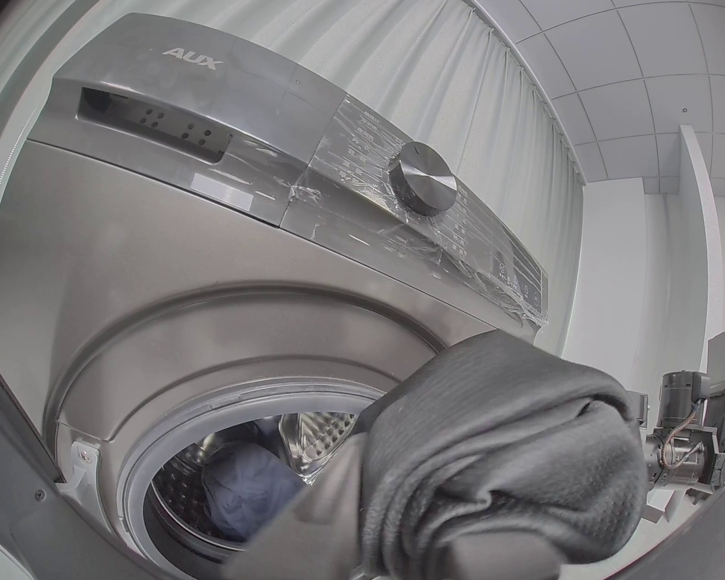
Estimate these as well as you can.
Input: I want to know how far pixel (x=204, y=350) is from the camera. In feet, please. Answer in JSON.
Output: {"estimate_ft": 0.4}
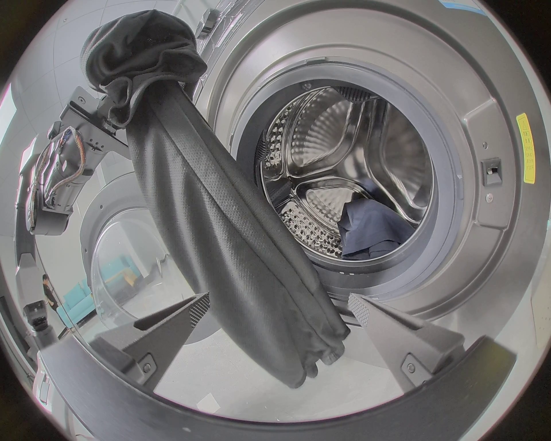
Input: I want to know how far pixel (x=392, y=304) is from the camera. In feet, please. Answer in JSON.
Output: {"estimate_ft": 0.5}
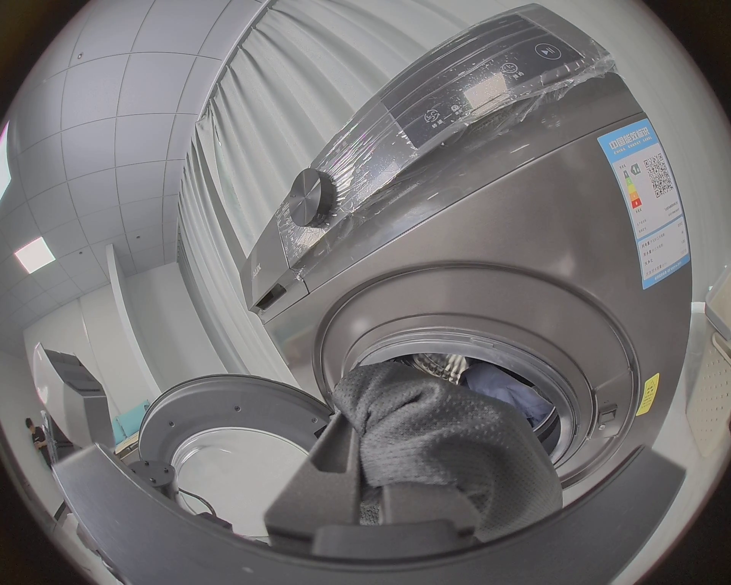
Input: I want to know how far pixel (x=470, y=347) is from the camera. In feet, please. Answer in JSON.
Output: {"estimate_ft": 0.5}
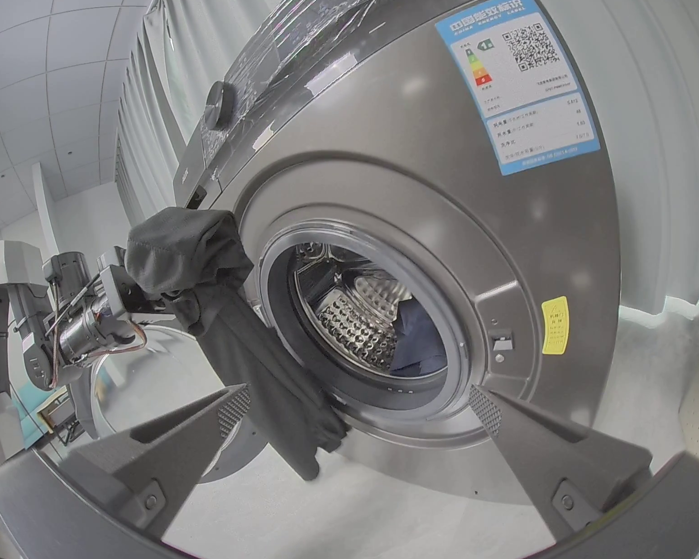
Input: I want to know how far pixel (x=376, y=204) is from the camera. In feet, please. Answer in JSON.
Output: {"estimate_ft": 0.6}
